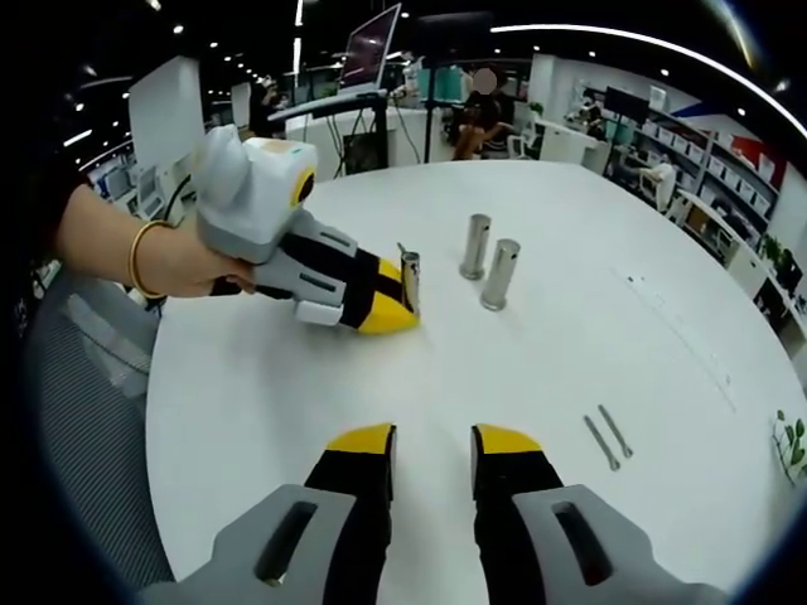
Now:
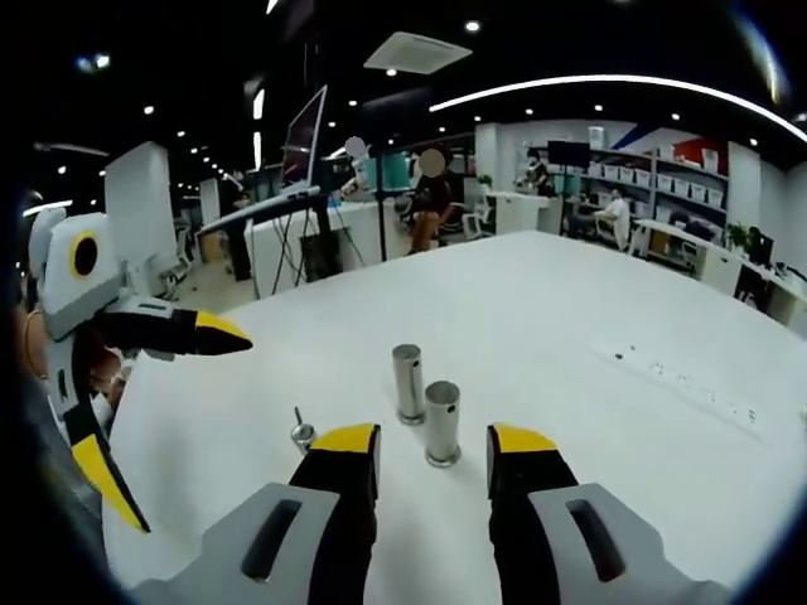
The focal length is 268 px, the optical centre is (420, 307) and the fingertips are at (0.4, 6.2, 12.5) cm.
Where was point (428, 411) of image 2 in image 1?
[488, 267]
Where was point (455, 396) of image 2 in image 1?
[518, 251]
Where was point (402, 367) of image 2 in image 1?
[475, 231]
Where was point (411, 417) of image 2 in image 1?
[471, 273]
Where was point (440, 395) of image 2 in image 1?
[507, 245]
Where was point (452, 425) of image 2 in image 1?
[508, 277]
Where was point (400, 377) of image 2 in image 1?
[472, 239]
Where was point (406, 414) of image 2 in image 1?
[468, 270]
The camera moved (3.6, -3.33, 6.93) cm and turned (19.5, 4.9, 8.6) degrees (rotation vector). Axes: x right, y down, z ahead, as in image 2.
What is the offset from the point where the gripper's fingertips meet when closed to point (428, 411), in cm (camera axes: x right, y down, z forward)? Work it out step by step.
Match in image 1: (488, 267)
Lens distortion: too large to triangulate
Depth by eye ≈ 14.3 cm
Right of the camera ≈ 0.4 cm
Down from the camera ≈ 5.9 cm
From the fingertips = (right, down, depth) - fingertips = (0.4, 5.9, 14.3) - (0.4, 6.2, 12.5) = (0.0, -0.3, 1.8) cm
Between the fingers? no
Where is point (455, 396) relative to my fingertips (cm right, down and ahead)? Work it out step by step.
Match in image 1: (518, 251)
Lens distortion: too large to triangulate
Depth by eye ≈ 13.9 cm
Right of the camera ≈ 1.9 cm
Down from the camera ≈ 4.9 cm
From the fingertips = (right, down, depth) - fingertips = (1.9, 4.9, 13.9) - (0.4, 6.2, 12.5) = (1.5, -1.3, 1.4) cm
Between the fingers? maybe
